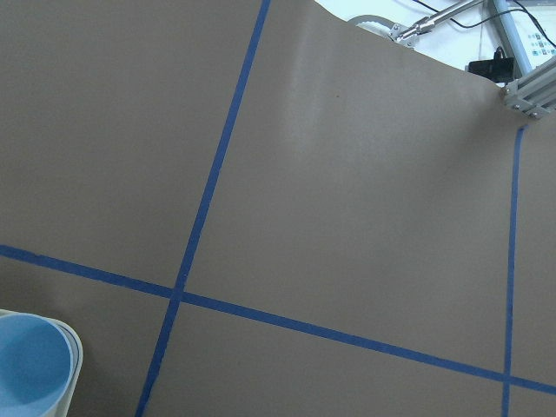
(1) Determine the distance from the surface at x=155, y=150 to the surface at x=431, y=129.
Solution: 0.356 m
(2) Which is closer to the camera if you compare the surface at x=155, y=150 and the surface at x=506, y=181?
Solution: the surface at x=155, y=150
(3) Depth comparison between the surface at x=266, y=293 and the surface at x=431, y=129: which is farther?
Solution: the surface at x=431, y=129
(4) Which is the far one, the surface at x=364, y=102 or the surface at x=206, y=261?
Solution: the surface at x=364, y=102
